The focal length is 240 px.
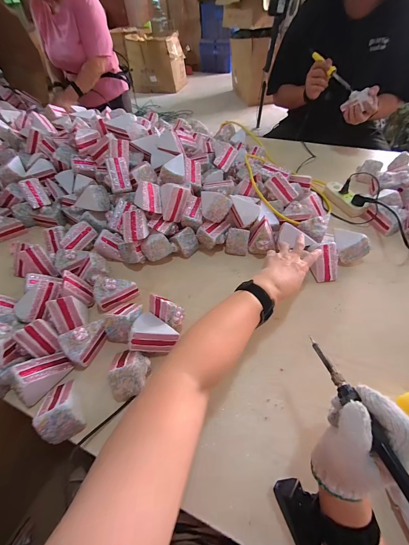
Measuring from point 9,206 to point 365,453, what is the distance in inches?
36.73

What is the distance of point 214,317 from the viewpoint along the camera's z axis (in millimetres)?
317

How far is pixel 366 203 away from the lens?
0.666 m

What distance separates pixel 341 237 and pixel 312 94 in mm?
648

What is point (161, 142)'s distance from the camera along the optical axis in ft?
2.240

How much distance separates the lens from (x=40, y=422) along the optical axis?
354 mm

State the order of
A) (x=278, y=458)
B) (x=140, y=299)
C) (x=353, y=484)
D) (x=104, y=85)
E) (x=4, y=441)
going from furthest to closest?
1. (x=104, y=85)
2. (x=4, y=441)
3. (x=140, y=299)
4. (x=278, y=458)
5. (x=353, y=484)

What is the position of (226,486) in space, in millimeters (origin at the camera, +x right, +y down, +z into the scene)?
(32, 308, 341)

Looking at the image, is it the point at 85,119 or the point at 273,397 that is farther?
the point at 85,119

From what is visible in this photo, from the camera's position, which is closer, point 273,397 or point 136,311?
point 273,397

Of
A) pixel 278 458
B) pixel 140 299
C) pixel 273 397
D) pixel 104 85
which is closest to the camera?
pixel 278 458

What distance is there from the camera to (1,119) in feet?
3.283

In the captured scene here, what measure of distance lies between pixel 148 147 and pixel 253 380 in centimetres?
67.6

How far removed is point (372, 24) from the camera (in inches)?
31.08

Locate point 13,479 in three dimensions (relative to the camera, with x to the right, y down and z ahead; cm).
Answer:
(-52.1, 56.5, 64.5)

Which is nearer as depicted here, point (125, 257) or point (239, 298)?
point (239, 298)

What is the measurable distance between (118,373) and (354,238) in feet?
1.855

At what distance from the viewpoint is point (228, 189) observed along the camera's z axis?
0.672 metres

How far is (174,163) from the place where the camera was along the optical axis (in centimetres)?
64.4

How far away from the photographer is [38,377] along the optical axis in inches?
16.12

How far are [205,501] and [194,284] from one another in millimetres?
381

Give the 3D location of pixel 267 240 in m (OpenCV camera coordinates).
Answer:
(0.153, -0.078, 0.574)

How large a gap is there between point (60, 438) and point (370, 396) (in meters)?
0.440
